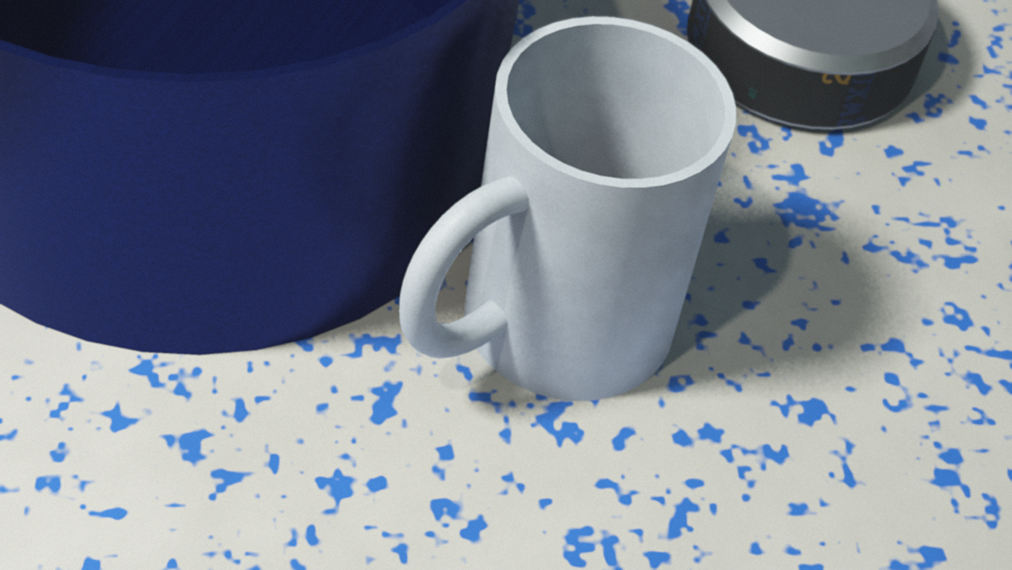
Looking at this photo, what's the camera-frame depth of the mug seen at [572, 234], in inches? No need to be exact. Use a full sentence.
The distance between the lens and the mug seen at [572, 234] is 18 inches.
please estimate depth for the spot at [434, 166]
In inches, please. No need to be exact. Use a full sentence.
The z-distance from the camera to the spot at [434, 166] is 20 inches.
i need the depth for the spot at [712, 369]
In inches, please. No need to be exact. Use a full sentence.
The distance between the lens and the spot at [712, 369] is 21 inches.
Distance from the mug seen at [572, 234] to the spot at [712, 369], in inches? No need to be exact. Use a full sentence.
The distance from the spot at [712, 369] to the mug seen at [572, 234] is 4 inches.
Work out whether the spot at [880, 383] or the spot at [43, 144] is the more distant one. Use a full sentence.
Of the spot at [880, 383] and the spot at [43, 144], the one farther from the camera is the spot at [880, 383].
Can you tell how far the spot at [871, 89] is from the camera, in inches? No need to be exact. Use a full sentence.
The z-distance from the camera to the spot at [871, 89] is 23 inches.
